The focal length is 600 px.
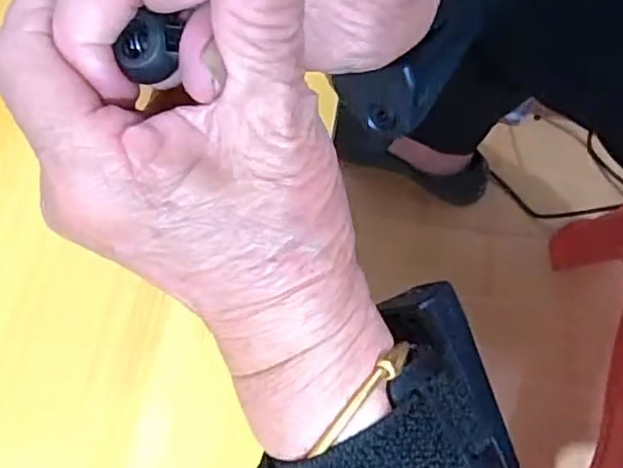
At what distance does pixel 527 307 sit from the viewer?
728mm

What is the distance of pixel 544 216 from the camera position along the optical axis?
71.3cm

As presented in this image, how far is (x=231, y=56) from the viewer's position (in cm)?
12.5

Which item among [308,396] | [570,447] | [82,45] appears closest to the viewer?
[82,45]

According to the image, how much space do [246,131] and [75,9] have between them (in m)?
0.045

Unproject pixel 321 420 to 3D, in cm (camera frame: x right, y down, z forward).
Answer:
(0.2, 4.5, 15.0)

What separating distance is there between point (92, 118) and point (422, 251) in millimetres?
636

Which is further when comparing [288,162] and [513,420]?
[513,420]

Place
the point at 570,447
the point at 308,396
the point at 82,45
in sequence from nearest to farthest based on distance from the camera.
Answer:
1. the point at 82,45
2. the point at 308,396
3. the point at 570,447

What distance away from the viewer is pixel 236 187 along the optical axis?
135 mm

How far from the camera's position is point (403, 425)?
15.3cm

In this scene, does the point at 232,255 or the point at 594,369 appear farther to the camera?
the point at 594,369

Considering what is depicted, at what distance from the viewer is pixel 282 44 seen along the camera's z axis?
0.125m

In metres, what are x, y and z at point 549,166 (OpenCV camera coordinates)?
(0.283, -0.082, 0.743)

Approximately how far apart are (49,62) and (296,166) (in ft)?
0.197

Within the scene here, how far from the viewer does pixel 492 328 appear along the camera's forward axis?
0.726 m

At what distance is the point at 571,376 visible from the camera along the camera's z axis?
0.706 meters

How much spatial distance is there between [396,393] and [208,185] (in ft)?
0.237

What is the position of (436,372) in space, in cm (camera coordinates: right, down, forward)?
(3.3, 3.7, 16.8)

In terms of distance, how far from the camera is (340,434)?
15.0 cm

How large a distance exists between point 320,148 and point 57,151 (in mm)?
60

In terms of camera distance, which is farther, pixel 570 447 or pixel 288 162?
pixel 570 447
